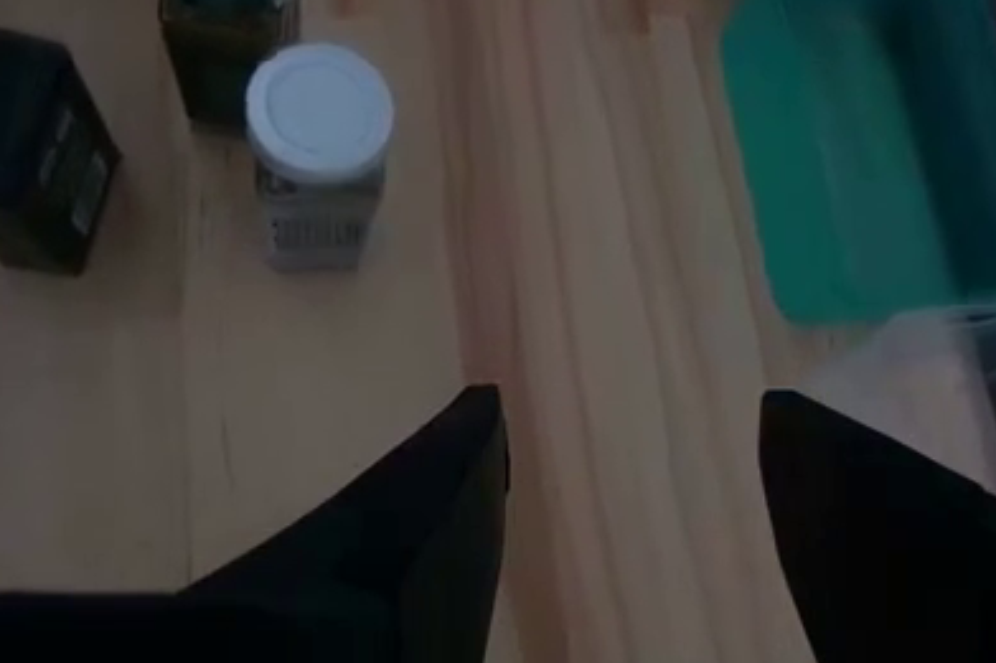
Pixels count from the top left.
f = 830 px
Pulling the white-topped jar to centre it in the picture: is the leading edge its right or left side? right
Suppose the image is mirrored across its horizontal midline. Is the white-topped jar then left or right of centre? left
